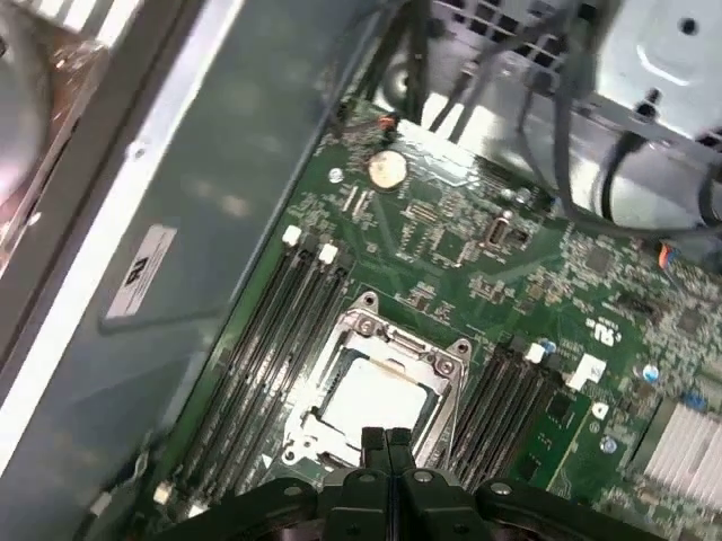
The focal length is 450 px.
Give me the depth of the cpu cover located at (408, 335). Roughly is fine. roughly 23 centimetres
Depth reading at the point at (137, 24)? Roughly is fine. roughly 9 centimetres
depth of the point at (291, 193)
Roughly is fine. roughly 24 centimetres
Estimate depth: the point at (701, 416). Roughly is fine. roughly 23 centimetres
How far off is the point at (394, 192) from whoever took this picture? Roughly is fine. roughly 24 centimetres
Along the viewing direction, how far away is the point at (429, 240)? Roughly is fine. roughly 24 centimetres
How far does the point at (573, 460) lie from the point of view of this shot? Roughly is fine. roughly 24 centimetres
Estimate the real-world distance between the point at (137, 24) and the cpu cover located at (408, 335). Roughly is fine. roughly 18 centimetres
